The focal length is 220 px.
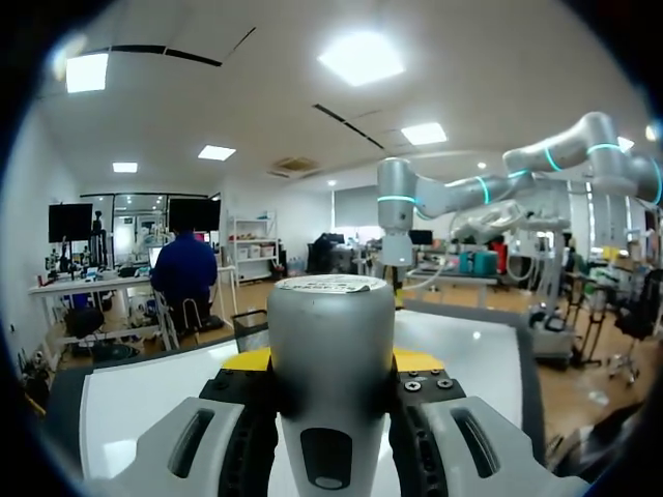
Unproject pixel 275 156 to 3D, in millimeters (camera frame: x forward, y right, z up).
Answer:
(3769, -1180, 1901)

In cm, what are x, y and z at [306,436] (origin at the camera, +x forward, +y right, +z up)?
(7.0, -1.3, -7.8)

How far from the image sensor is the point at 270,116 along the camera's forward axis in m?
2.378

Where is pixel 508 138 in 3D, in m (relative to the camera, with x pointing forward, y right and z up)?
(2.293, 2.712, 1.876)

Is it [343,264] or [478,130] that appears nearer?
[478,130]

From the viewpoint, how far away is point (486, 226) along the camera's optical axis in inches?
53.14

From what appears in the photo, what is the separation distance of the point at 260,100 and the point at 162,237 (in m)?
2.163

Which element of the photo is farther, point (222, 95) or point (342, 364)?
point (222, 95)

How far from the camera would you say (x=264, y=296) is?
3674mm

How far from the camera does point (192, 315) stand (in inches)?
53.04

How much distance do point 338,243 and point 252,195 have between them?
101.32 inches

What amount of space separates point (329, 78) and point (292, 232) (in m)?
4.255

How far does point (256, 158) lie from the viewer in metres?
3.755

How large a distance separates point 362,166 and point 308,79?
108.98 inches

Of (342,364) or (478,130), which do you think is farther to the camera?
(478,130)

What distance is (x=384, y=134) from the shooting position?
2.962m

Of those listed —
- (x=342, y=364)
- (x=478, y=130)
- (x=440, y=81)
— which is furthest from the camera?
(x=478, y=130)

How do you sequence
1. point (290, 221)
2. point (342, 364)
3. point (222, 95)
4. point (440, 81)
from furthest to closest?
point (290, 221) > point (222, 95) > point (440, 81) > point (342, 364)

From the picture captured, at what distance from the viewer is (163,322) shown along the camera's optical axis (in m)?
1.441

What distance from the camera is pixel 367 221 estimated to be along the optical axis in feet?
18.405

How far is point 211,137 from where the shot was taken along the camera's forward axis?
262.4cm

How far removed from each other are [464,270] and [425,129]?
2339 millimetres

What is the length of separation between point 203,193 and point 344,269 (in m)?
4.341
